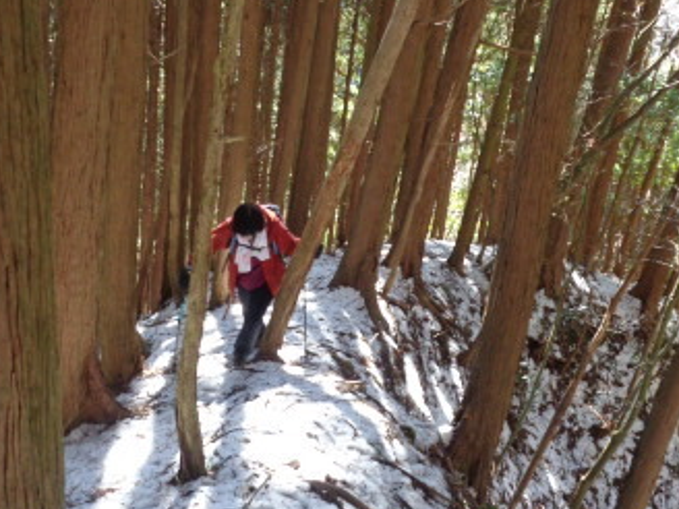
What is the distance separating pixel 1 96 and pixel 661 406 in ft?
16.6

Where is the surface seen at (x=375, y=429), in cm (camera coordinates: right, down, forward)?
(30, 145, 589)

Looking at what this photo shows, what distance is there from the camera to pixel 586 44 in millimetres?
5742

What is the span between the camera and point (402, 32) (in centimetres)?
464

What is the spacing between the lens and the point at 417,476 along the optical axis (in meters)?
5.71

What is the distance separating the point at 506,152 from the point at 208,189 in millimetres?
8231

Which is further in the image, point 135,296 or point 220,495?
point 135,296

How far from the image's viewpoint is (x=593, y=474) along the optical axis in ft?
19.0

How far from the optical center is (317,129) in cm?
921

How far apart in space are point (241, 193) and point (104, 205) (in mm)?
3215

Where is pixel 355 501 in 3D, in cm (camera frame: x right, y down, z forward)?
(10, 162, 465)

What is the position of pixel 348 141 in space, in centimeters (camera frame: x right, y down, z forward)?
(6, -74, 498)

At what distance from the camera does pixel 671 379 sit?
5.31m

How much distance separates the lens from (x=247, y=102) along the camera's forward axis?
915 centimetres

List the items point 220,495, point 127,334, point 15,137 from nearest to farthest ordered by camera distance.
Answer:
point 15,137 → point 220,495 → point 127,334

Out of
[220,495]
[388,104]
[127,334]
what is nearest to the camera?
[220,495]

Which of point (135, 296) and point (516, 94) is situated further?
point (516, 94)

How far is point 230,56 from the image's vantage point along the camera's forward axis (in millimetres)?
4192

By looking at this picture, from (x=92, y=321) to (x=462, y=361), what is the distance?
5.00 m

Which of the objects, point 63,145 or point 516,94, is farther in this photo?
point 516,94

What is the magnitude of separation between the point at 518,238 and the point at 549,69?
1.33 meters

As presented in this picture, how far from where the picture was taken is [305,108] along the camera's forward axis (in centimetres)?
915

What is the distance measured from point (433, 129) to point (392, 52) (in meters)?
3.70
